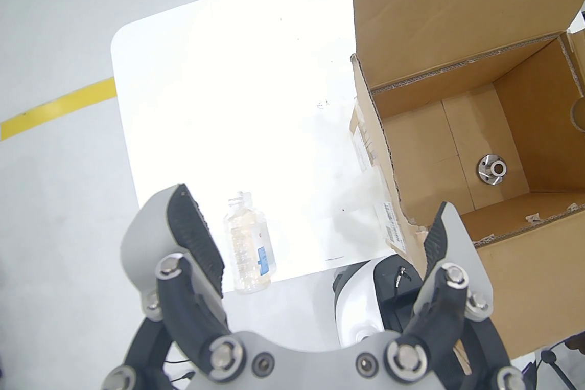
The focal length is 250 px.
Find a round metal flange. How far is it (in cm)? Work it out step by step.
Pixel: (491, 168)
Edges: (484, 182), (499, 156)
Size in pixels = sqrt((499 - 484)^2 + (182 - 156)^2) = 30 px
Actual size: about 5.7 cm
Distance from the camera = focal length * actual size / size in pixels = 250 * 5.7 / 30 = 47.5 cm
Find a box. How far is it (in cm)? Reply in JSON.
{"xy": [471, 65], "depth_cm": 32.3}
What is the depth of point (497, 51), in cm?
30.8
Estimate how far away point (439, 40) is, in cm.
27.4
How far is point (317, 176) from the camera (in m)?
0.478
